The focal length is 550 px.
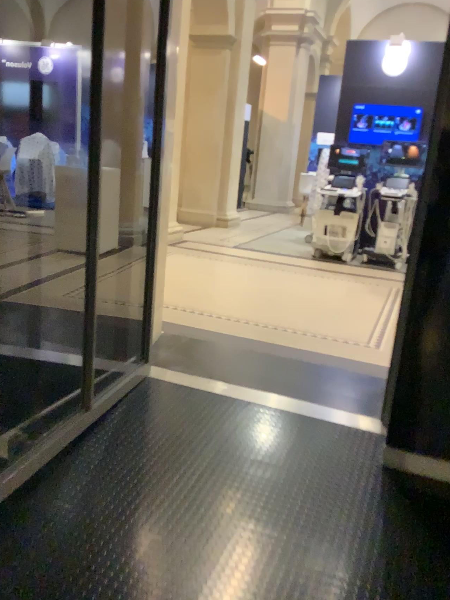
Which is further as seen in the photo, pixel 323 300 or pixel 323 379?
pixel 323 300

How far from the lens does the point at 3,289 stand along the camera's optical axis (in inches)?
71.0

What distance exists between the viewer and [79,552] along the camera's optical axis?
191 cm

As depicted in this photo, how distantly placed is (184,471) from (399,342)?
3.76 ft

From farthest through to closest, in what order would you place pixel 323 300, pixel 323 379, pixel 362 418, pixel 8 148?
pixel 323 300, pixel 323 379, pixel 362 418, pixel 8 148

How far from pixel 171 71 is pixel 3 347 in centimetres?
175

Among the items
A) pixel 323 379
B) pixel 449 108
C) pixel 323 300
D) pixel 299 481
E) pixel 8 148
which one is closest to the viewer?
pixel 8 148

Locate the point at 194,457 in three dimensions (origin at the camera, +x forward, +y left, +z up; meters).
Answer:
(2.48, 0.13, -0.70)

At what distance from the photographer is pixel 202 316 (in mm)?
4452

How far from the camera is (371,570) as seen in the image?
1.92 m

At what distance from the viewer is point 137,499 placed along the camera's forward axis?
2.18 m

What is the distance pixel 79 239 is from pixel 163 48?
115 centimetres

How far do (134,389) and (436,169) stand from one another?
1863 mm

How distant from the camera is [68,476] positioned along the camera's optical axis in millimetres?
2291

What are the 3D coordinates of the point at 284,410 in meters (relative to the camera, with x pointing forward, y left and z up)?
(2.96, -0.31, -0.59)

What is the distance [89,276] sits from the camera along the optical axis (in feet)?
8.05

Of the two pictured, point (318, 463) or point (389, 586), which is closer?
point (389, 586)

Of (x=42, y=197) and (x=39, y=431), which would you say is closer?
(x=42, y=197)

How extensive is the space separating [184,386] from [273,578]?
4.62ft

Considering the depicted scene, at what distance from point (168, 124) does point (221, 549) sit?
2227mm

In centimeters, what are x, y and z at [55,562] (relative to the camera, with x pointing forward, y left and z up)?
(186, 56, -87)

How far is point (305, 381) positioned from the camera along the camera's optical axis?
10.9 feet

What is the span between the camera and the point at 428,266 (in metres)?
2.34
